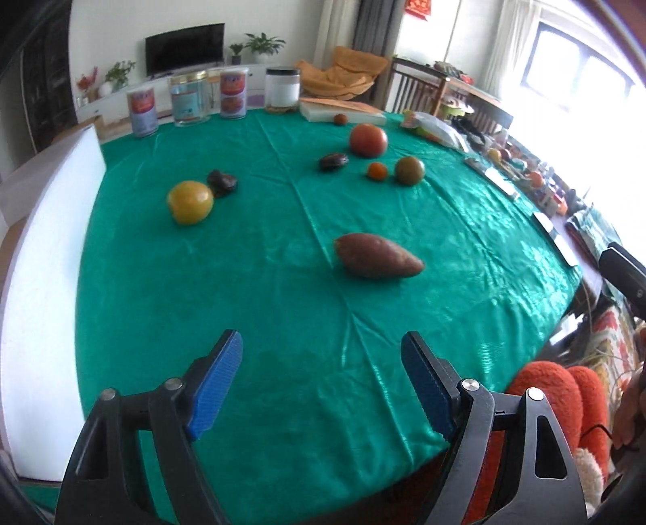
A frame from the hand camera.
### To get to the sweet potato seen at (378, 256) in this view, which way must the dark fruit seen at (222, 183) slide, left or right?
Right

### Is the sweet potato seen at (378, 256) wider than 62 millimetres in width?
No

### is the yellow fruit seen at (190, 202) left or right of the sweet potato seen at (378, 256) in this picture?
Left

